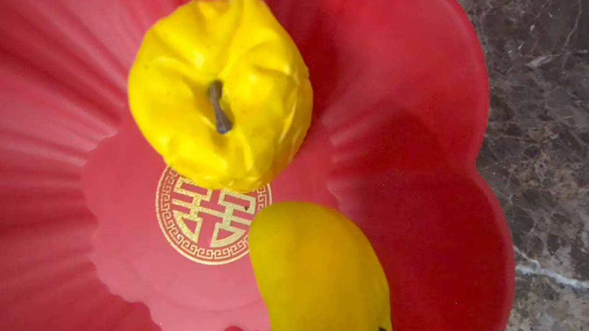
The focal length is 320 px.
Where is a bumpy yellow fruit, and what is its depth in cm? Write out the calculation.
Pixel: (222, 95)
Edges: (153, 146), (293, 42)
Apparent size = sqrt((293 - 153)^2 + (146 - 42)^2) = 174 px
Physical size ≈ 5.6 cm
Distance from the camera = focal length * physical size / apparent size = 320 * 5.6 / 174 = 10.3 cm
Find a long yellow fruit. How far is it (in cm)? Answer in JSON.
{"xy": [318, 269], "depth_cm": 8.2}
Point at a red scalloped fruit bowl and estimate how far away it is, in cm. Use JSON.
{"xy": [56, 322], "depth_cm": 14.5}
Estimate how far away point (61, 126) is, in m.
0.155
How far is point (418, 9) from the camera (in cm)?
11.9
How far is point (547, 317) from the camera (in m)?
0.165
